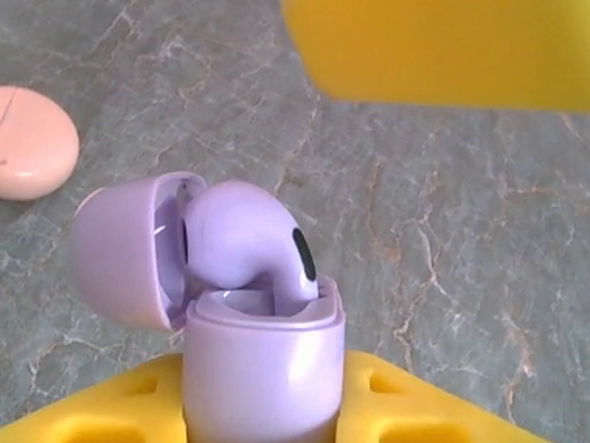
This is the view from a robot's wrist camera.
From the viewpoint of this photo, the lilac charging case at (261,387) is 6.9 centimeters away.
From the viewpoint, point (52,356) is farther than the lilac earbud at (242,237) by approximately 13.6 centimeters.
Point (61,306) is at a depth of 22.2 centimeters.
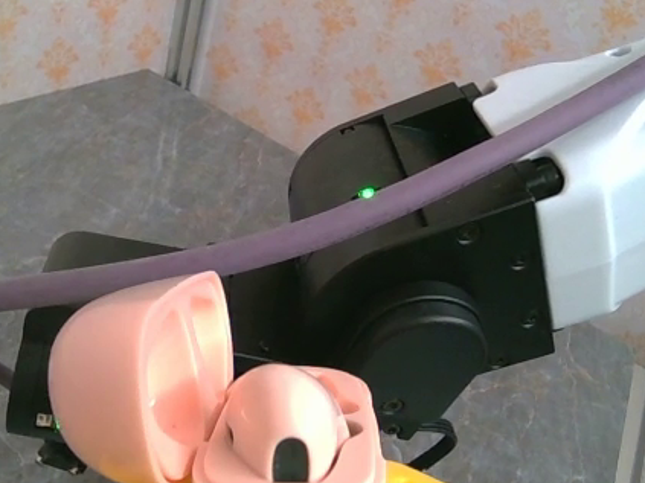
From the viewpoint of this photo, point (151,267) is 12.3 centimeters away.
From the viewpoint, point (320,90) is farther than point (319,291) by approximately 63.7 centimeters.
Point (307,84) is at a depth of 79.4 centimeters.
